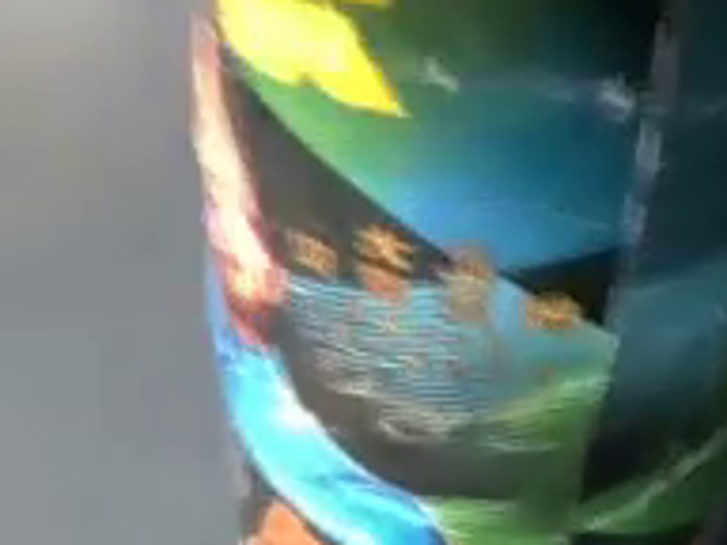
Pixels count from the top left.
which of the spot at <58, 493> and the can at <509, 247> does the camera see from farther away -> The spot at <58, 493> is farther.
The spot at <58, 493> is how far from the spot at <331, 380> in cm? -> It's about 10.9 cm.
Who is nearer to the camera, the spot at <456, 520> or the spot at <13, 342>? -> I'd say the spot at <456, 520>.
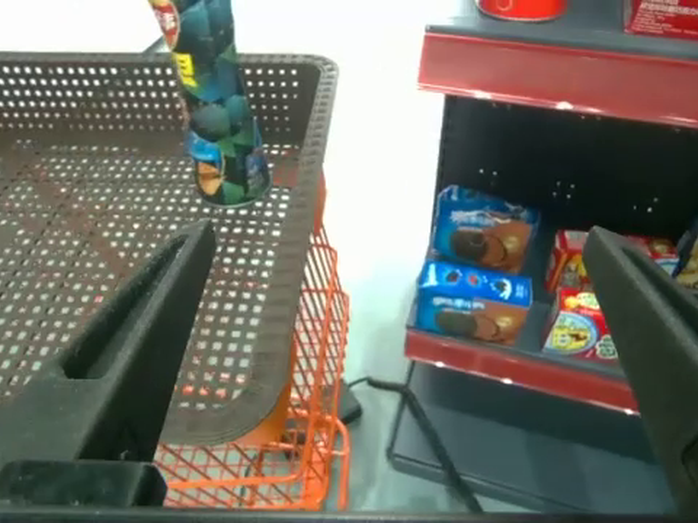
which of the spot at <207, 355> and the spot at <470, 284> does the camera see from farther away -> The spot at <470, 284> is farther.
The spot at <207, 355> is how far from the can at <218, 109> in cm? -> It's about 18.0 cm.
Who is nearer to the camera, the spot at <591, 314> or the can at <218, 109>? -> I'd say the can at <218, 109>.
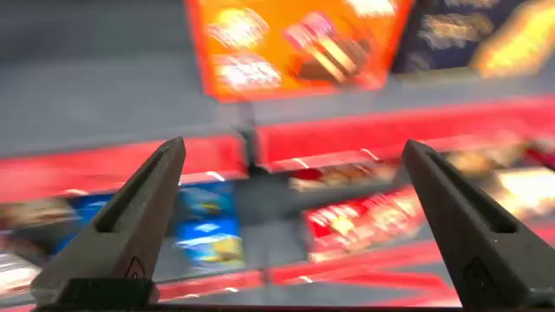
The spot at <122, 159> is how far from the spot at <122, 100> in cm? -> It's about 6.6 cm.
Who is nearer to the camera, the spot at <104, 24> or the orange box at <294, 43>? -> I'd say the orange box at <294, 43>.
